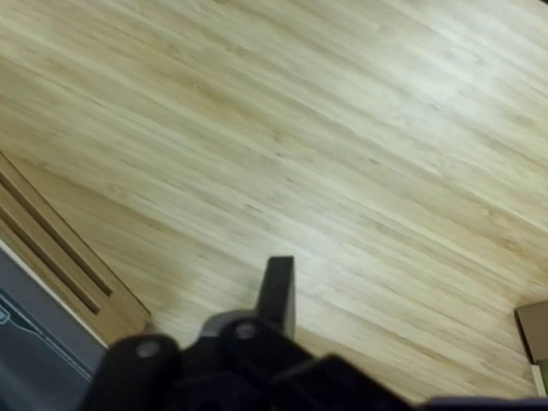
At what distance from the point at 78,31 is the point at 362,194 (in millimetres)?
249

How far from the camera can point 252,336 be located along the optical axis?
115mm

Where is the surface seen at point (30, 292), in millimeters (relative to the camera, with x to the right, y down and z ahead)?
(-181, 66, 444)

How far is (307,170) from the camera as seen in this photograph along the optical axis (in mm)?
449

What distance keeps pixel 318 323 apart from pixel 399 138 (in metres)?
0.195

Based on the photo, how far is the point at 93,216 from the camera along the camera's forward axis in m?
0.507

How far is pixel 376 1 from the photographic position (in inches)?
15.08

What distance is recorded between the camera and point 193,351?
12.0cm

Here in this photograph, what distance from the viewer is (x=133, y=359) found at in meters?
0.107

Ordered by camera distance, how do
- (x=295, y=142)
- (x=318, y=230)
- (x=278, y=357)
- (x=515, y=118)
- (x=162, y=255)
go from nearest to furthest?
(x=278, y=357), (x=515, y=118), (x=295, y=142), (x=318, y=230), (x=162, y=255)

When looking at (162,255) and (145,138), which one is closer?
(145,138)

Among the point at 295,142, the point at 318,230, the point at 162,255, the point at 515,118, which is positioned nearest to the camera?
the point at 515,118

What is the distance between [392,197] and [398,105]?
0.077 meters

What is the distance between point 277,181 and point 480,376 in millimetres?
271

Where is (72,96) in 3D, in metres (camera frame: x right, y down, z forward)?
(-0.156, -0.086, 0.461)

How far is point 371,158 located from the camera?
434 mm

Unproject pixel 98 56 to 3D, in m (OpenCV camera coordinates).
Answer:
(-0.131, -0.113, 0.442)

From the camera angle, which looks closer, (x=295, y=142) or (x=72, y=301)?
(x=295, y=142)

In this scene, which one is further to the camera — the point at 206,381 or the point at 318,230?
the point at 318,230

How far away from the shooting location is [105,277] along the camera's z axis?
51.8cm

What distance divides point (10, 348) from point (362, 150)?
0.310m

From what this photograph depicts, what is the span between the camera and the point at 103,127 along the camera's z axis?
0.467 metres

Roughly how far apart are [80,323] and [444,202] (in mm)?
310
